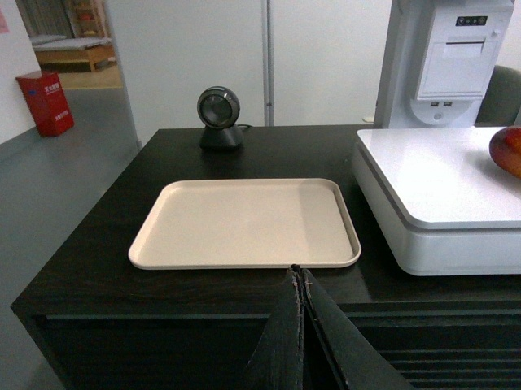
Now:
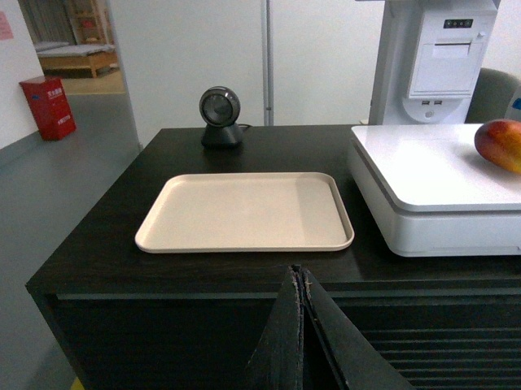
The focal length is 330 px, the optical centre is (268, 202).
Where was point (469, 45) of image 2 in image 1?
[482, 44]
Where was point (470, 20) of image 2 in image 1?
[485, 17]
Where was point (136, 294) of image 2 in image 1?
[130, 315]
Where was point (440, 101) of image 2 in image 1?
[450, 103]
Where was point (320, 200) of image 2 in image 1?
[324, 209]
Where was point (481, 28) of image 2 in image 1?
[496, 26]
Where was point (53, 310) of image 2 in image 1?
[42, 331]
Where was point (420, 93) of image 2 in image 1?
[429, 94]
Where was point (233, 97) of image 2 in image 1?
[232, 98]
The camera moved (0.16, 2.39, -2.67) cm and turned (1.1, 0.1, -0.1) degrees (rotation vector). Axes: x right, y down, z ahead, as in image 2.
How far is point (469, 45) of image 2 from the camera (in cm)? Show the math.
Same point in image 1: (482, 44)
Lens distortion: small
With the camera's turn undone = (482, 44) rotated by (-1.1, -0.1, 0.1) degrees = (480, 52)
Disparity in x = 480 − 469 = 11 px
Pixels from centre = 480 − 268 = 212 px
Depth = (focal length × move right − pixels from centre × move ahead) / disparity = (330 × 0.16 − 212 × (-2.67)) / 11 = (52.8 − (-566.04)) / 11 = 618.84 / 11 = 56.3 cm
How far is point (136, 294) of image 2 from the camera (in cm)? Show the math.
Same point in image 1: (130, 315)
Lens distortion: small
With the camera's turn undone = (130, 315) rotated by (-1.1, -0.1, 0.1) degrees = (128, 322)
Disparity in y = 322 − 294 = 28 px
Pixels from centre = 322 − 202 = 120 px
Depth = (focal length × move down − pixels from centre × move ahead) / disparity = (330 × 2.39 − 120 × (-2.67)) / 28 = (788.7 − (-320.4)) / 28 = 1109.1 / 28 = 39.6 cm
